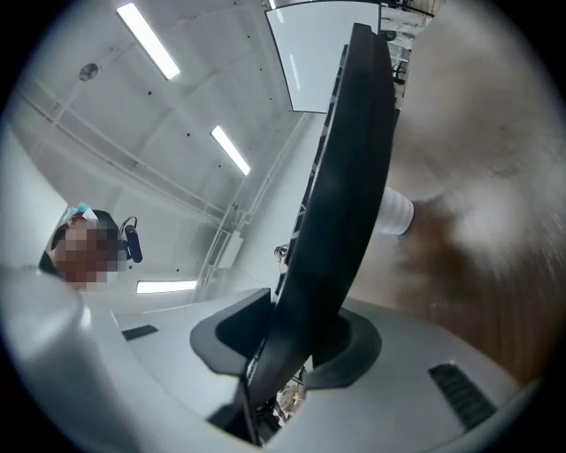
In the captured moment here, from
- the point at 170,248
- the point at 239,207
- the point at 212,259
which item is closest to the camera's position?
the point at 170,248

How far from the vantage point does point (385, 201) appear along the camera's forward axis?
0.200 metres

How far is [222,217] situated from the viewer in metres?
3.422

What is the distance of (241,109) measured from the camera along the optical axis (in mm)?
2725

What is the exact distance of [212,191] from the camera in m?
2.937

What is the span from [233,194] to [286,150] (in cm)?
208.5

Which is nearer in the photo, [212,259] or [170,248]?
[170,248]

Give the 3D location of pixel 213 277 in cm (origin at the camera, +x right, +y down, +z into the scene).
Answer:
(-220.2, 153.1, 355.7)

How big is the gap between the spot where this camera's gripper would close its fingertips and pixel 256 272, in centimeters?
356.9

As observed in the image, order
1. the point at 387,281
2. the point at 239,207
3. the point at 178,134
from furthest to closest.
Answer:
1. the point at 239,207
2. the point at 178,134
3. the point at 387,281

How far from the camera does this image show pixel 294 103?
1265mm

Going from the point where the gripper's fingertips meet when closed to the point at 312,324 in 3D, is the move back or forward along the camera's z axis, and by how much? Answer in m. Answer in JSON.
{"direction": "back", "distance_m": 0.033}

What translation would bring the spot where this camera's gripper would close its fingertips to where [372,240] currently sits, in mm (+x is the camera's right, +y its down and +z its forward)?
(297, -5, 301)

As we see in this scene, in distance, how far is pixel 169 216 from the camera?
200.0 centimetres

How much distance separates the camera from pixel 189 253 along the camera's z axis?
104.35 inches

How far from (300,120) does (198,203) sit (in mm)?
4065

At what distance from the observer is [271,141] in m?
3.981

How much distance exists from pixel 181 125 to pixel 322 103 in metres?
2.408

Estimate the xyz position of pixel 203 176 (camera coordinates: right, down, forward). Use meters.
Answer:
(-1.846, -1.100, 2.577)

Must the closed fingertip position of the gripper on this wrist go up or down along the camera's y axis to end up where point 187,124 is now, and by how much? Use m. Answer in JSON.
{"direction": "up", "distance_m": 1.948}

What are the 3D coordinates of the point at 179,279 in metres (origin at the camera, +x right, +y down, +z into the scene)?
(-2.474, 1.212, 2.447)

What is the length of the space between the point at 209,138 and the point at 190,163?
27.48 inches

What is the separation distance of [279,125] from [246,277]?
4.959m

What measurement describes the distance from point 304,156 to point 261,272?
377.5 cm

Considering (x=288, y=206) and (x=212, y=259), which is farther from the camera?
(x=288, y=206)

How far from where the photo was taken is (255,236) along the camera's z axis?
12.063 feet

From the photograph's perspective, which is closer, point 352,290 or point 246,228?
point 352,290
